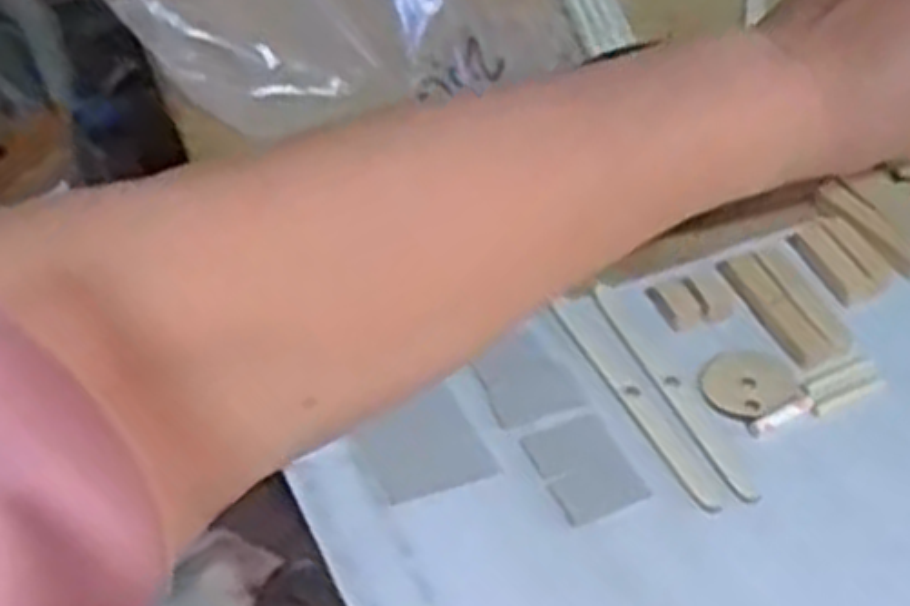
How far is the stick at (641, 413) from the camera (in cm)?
49.2
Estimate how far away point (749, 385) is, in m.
0.497
